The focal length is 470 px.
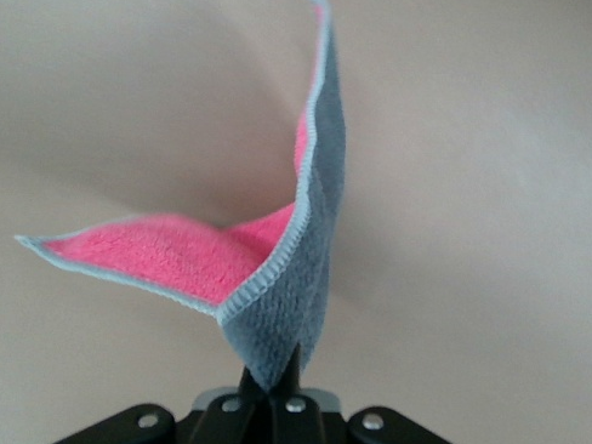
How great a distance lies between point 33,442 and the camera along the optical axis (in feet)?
1.41

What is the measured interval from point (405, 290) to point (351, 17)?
23.9 centimetres

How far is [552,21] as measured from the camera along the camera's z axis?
14.71 inches

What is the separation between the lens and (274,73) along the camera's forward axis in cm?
36.2

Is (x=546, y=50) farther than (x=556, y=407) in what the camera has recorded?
No

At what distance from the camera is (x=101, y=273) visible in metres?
0.25

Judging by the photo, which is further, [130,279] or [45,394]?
[45,394]

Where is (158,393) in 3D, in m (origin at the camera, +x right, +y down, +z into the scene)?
(-0.123, 0.153, 0.429)

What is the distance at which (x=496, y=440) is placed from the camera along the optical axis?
0.49 meters

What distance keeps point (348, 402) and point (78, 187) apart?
1.013 feet

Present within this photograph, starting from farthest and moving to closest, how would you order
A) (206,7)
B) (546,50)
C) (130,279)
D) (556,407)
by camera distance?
(556,407)
(546,50)
(206,7)
(130,279)

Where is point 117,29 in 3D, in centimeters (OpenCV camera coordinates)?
(-13.2, -14.2, 34.1)

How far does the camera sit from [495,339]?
17.91 inches

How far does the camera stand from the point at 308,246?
0.607 feet

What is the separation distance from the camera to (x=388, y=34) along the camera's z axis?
0.36 m

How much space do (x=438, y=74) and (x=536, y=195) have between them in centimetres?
14.6

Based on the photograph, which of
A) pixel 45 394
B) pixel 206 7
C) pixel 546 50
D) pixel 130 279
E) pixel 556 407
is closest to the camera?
pixel 130 279

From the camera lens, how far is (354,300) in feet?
1.39

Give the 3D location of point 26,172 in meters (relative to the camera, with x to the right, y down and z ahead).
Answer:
(-0.207, -0.038, 0.362)

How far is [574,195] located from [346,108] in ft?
0.76

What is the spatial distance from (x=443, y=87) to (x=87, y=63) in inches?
10.97

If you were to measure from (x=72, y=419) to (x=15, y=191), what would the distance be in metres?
0.21

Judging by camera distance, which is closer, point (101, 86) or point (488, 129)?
point (101, 86)
